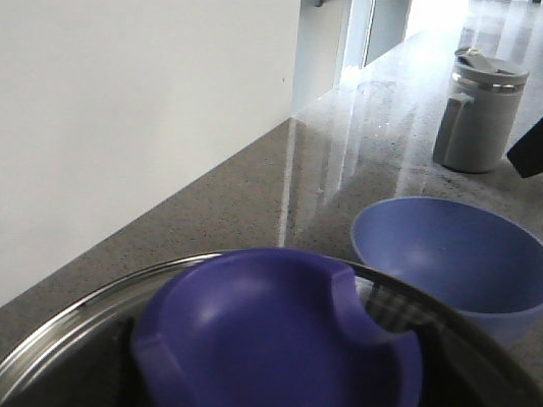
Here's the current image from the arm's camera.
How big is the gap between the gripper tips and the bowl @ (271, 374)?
8 mm
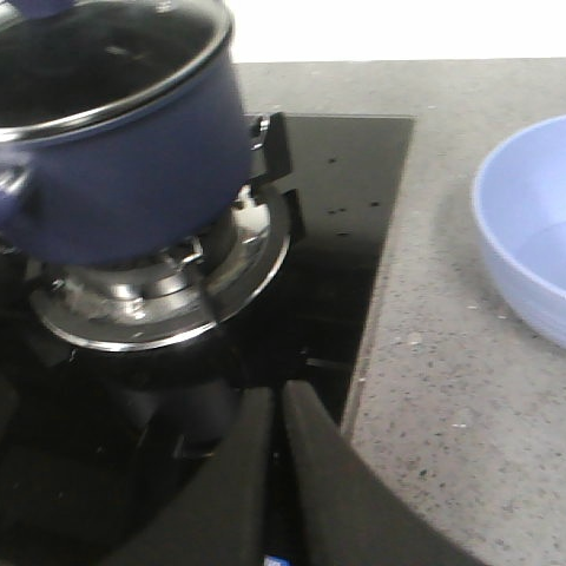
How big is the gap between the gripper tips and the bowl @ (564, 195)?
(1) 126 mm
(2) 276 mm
(2)
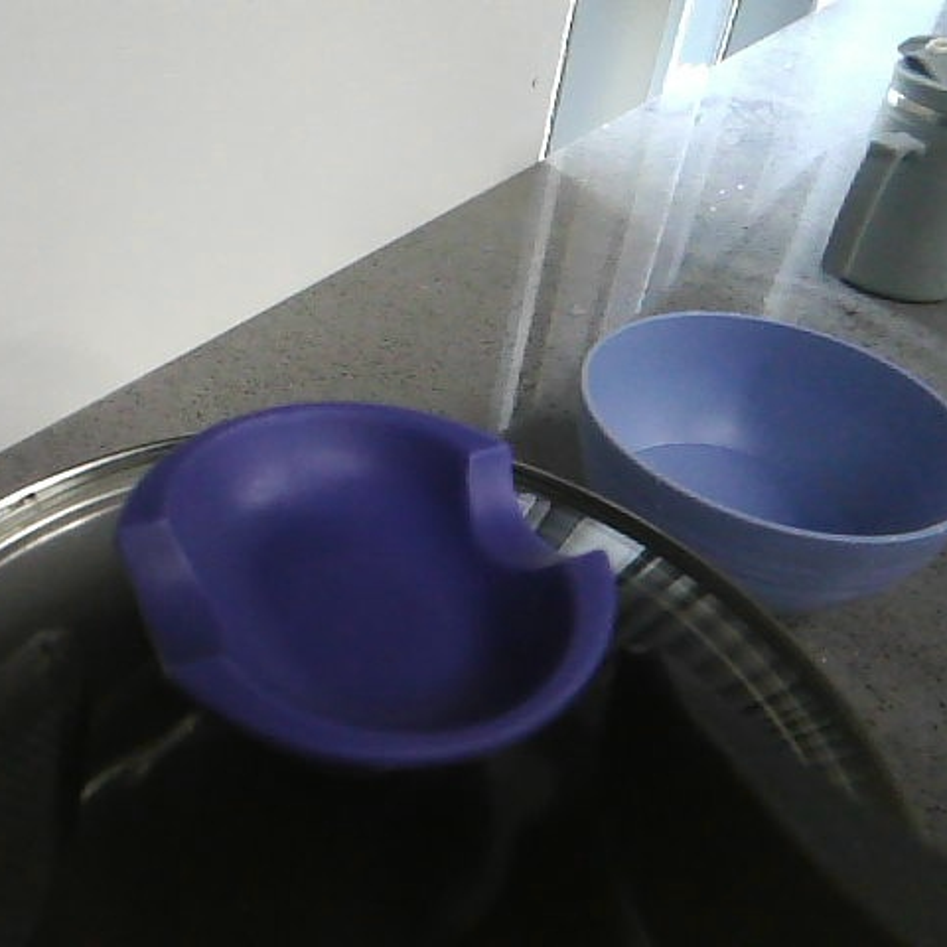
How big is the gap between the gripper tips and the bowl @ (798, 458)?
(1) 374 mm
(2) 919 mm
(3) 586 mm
(1)
